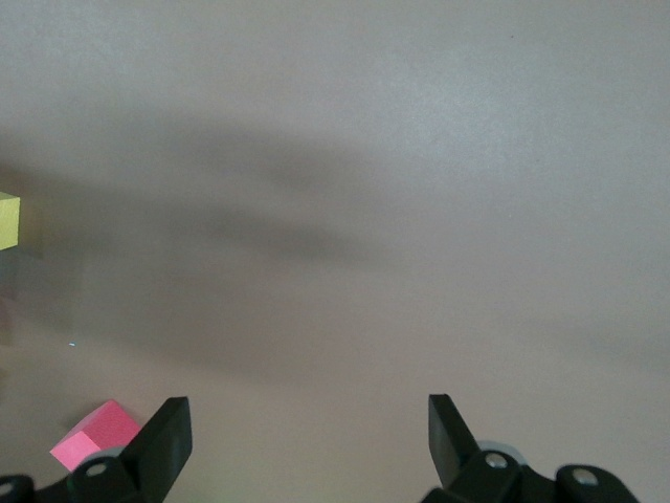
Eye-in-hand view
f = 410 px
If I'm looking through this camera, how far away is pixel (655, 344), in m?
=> about 0.444 meters
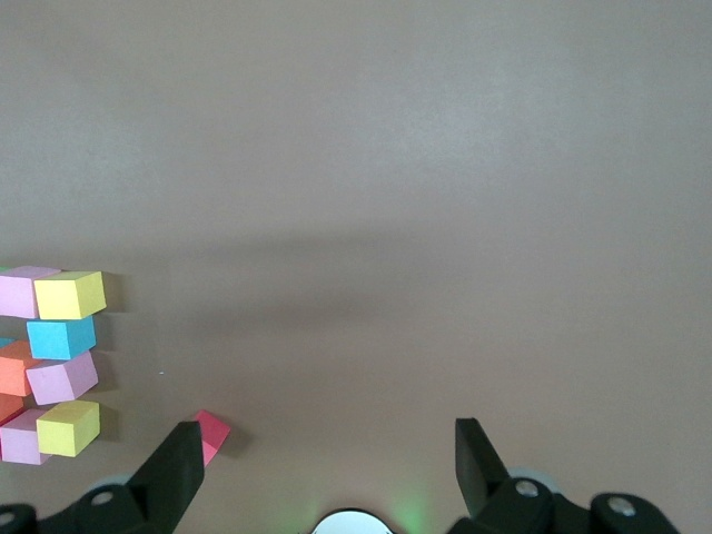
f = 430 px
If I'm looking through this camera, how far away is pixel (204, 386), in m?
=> about 0.700 meters
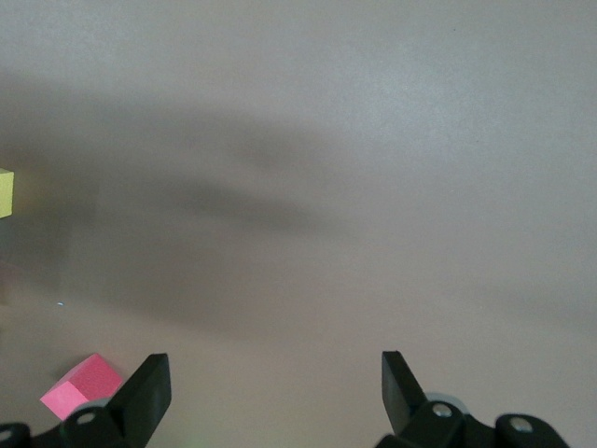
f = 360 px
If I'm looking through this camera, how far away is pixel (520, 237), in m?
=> about 0.423 meters
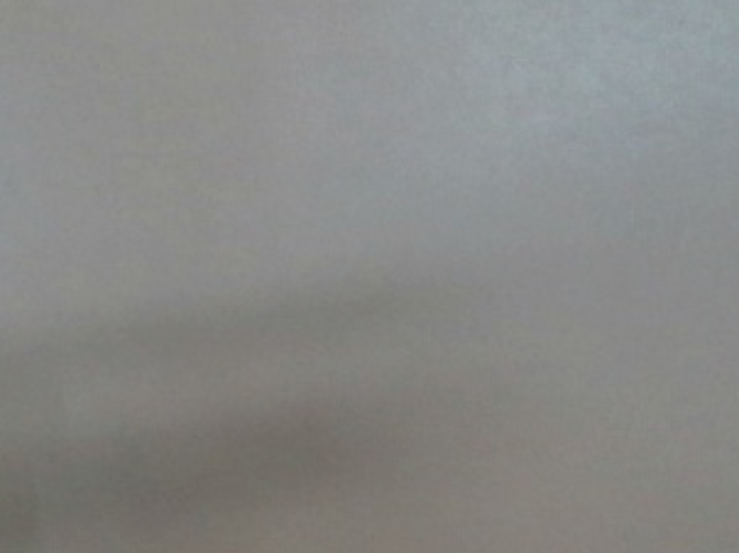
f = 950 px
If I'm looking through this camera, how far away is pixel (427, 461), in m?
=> about 0.616 meters
